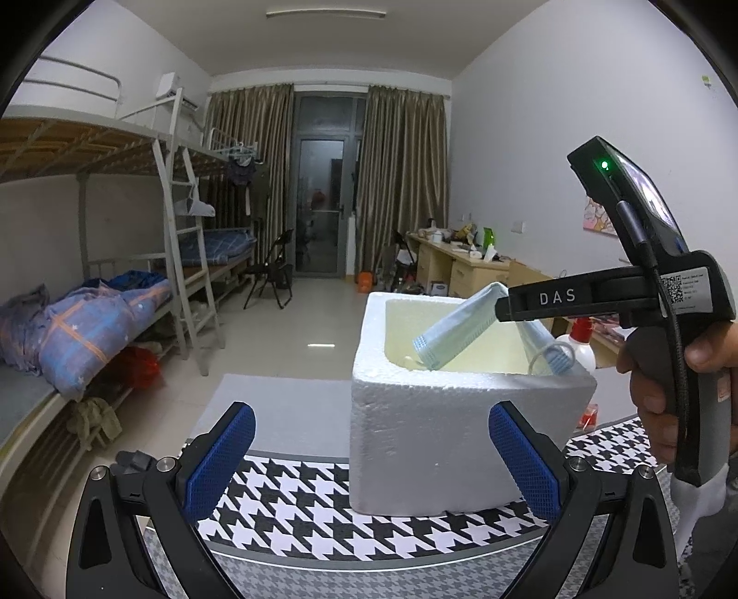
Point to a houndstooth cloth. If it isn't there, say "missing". (300,497)
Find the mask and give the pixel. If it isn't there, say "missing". (456,330)
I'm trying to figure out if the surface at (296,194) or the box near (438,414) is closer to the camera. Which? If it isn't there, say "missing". The box near (438,414)
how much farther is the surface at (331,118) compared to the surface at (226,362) 131cm
